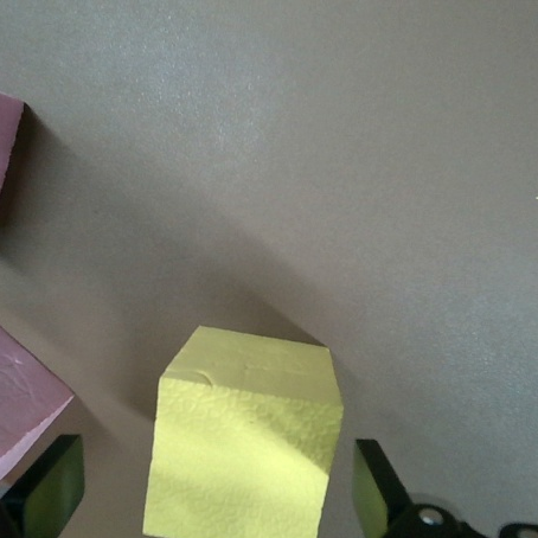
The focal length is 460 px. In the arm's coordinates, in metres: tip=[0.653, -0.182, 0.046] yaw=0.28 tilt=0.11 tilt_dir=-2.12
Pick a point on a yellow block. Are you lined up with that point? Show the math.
Yellow block: at (248, 426)
Spot straight below the gripper: (218, 463)
Error right in the image ~ 0.012 m
Error up in the image ~ 0.020 m
Image right, in the arm's axes = (cos(yaw), sin(yaw)) = (cos(0.28), sin(0.28)) = (0.961, 0.276)
Image up, in the arm's axes = (-sin(yaw), cos(yaw)) = (-0.276, 0.961)
Move = error right * image right + error up * image up = 0.012 * (0.961, 0.276) + 0.020 * (-0.276, 0.961) = (0.006, 0.023) m
Goal = tip + move = (0.653, -0.182) + (0.006, 0.023) = (0.659, -0.159) m
Length of the move = sqrt(0.006**2 + 0.023**2) = 0.024 m
Lined up (within 0.02 m)? 0.024 >= 0.02, so no
